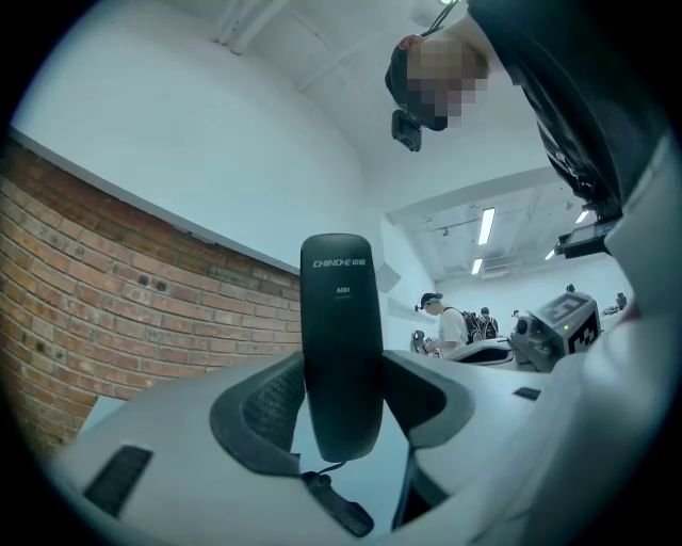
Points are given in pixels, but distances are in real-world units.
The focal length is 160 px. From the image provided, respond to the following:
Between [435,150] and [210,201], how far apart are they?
1770 millimetres

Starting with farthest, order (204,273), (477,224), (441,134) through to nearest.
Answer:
(477,224), (441,134), (204,273)

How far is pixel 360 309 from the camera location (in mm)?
105

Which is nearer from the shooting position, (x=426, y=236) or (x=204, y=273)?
(x=204, y=273)

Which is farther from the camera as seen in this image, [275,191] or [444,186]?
[444,186]

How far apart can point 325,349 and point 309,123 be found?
1611mm

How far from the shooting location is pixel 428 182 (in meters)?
1.154

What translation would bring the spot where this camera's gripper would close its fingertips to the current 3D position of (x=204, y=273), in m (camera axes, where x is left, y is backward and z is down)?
(0.547, -0.418, -0.036)

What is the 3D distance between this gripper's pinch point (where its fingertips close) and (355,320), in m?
0.021

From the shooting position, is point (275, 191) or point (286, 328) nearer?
point (275, 191)

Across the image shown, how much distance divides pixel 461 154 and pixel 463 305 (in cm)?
468.5

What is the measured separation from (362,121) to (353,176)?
680 millimetres

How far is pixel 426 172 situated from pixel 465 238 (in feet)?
8.904

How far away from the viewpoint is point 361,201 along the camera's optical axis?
1.501m

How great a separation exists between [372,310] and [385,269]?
3.566ft

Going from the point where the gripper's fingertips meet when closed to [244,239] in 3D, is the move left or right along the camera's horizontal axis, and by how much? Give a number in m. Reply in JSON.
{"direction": "left", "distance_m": 0.377}

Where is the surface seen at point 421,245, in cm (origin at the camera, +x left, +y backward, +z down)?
(-188.2, -343.8, -53.7)

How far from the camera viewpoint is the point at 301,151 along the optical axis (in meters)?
0.917

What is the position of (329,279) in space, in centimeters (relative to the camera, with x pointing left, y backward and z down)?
(0.7, -10.7, 0.7)

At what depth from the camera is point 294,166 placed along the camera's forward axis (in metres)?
0.848

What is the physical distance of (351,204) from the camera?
1306 millimetres

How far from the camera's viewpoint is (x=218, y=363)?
0.495 m

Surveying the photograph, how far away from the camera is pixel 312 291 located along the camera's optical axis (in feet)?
0.347

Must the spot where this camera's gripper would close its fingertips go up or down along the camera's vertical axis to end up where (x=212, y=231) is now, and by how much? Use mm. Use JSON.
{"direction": "up", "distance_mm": 185}

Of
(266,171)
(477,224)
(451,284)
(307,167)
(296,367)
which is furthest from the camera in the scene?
(451,284)

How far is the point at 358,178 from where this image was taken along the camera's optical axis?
1.569m

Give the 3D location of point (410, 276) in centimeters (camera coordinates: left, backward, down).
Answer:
(-112.2, -240.4, 12.0)
